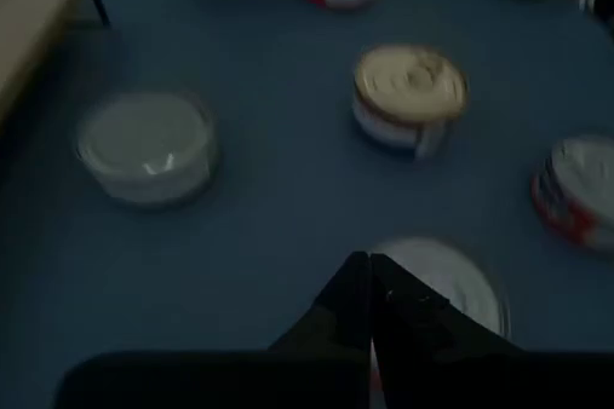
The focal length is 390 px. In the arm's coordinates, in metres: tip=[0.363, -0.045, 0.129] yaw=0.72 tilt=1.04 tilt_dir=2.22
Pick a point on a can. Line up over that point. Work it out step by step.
Can: pixel (606, 201)
Going straight down, the gripper lands at: (332, 391)
Offset right in the image ≈ 0.177 m
Offset up in the image ≈ 0.111 m
Image right, in the arm's axes = (cos(yaw), sin(yaw)) = (cos(0.72), sin(0.72)) = (0.752, 0.659)
Image up, in the arm's axes = (-sin(yaw), cos(yaw)) = (-0.659, 0.752)
Move = offset right × image right + offset up × image up = 0.177 × (0.752, 0.659) + 0.111 × (-0.659, 0.752) = (0.060, 0.200) m
Target = tip + move = (0.363, -0.045) + (0.060, 0.200) = (0.423, 0.155) m
Length of the move = √(0.060² + 0.200²) = 0.209 m
Lined up before moving (within 0.02 m)? 0.209 ≥ 0.02, so no
